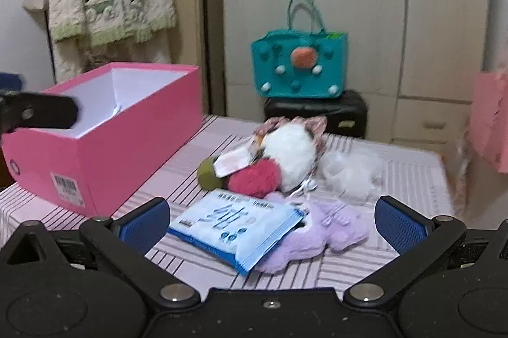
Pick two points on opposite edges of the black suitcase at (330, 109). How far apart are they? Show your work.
Actual size ≈ 34.6 cm
Opposite edges: (267, 98), (367, 116)
Size in pixels = √((367 - 267)² + (116 - 98)²) = 102 px
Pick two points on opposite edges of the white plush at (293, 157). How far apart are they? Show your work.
Actual size ≈ 7.0 cm
Opposite edges: (278, 128), (304, 179)
Size in pixels = √((304 - 278)² + (179 - 128)²) = 57 px
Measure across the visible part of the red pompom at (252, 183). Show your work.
Actual size ≈ 5.6 cm
Opposite edges: (235, 192), (279, 169)
Size in pixels = √((279 - 235)² + (192 - 169)²) = 50 px
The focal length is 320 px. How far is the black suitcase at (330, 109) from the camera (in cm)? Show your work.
Distance = focal length · actual size / size in pixels = 320 · 34.6 / 102 = 108.5 cm
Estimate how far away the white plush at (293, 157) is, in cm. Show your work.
Distance = focal length · actual size / size in pixels = 320 · 7.0 / 57 = 39.3 cm
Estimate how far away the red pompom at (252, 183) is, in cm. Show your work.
Distance = focal length · actual size / size in pixels = 320 · 5.6 / 50 = 35.8 cm
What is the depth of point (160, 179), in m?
0.415
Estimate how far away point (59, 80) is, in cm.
98.6
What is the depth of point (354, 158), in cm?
38.9
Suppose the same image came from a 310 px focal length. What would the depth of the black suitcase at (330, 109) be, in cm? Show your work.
Distance = focal length · actual size / size in pixels = 310 · 34.6 / 102 = 105.2 cm
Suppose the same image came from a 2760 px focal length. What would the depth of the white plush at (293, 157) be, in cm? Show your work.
Distance = focal length · actual size / size in pixels = 2760 · 7.0 / 57 = 338.9 cm
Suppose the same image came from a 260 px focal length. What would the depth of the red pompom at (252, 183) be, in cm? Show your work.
Distance = focal length · actual size / size in pixels = 260 · 5.6 / 50 = 29.1 cm
